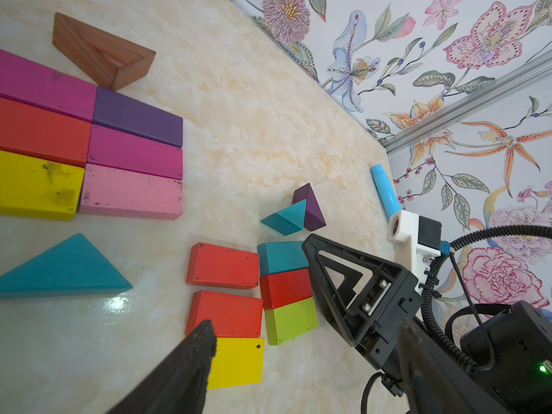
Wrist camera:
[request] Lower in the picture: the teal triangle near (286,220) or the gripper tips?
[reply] the gripper tips
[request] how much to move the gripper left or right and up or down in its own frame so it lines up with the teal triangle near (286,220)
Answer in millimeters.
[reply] left 23mm / down 43mm
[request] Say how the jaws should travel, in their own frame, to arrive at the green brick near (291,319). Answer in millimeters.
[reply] left 16mm / down 115mm / forward 94mm
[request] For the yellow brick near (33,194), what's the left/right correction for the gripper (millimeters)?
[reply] left 153mm
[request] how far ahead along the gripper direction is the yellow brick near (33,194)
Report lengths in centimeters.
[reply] about 5.5cm
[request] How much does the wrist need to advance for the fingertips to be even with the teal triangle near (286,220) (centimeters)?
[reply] about 15.5cm
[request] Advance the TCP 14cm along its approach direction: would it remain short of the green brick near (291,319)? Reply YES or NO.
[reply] NO
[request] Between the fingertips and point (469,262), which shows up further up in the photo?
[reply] point (469,262)
